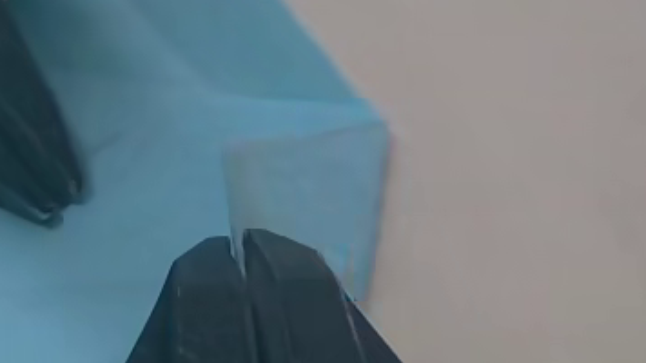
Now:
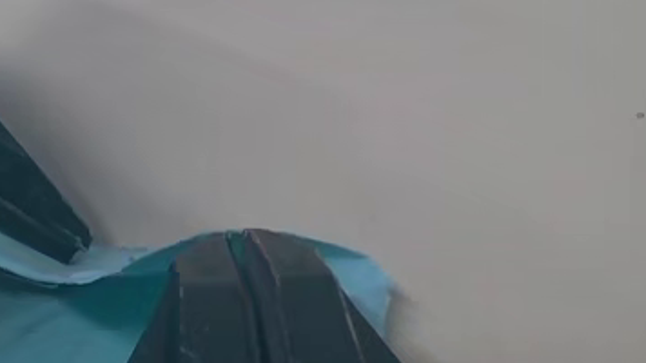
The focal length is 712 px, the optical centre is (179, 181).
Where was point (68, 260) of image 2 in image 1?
moved
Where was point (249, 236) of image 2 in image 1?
on the gripper
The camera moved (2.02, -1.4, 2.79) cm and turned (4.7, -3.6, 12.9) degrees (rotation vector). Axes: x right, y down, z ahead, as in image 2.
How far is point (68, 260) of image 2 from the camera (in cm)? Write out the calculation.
In image 1: it moved, so can't triangulate
Depth: about 11.7 cm
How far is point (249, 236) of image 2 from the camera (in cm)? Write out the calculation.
In image 1: it moves with the camera, so can't triangulate
Depth: about 8.9 cm
